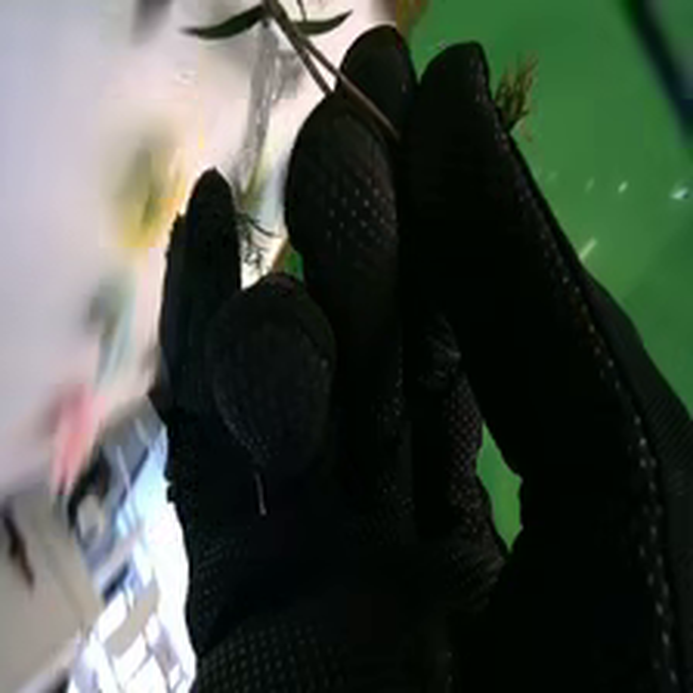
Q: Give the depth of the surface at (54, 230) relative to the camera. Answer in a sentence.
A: The surface at (54, 230) sits 16.1 centimetres from the camera.
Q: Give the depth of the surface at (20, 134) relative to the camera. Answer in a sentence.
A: The surface at (20, 134) sits 13.1 centimetres from the camera.
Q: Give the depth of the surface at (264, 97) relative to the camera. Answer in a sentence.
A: The surface at (264, 97) sits 22.8 centimetres from the camera.
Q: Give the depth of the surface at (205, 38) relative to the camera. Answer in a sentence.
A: The surface at (205, 38) sits 17.0 centimetres from the camera.
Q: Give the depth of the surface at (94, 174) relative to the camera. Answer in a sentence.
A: The surface at (94, 174) sits 16.2 centimetres from the camera.
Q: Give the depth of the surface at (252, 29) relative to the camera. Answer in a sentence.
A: The surface at (252, 29) sits 18.9 centimetres from the camera.
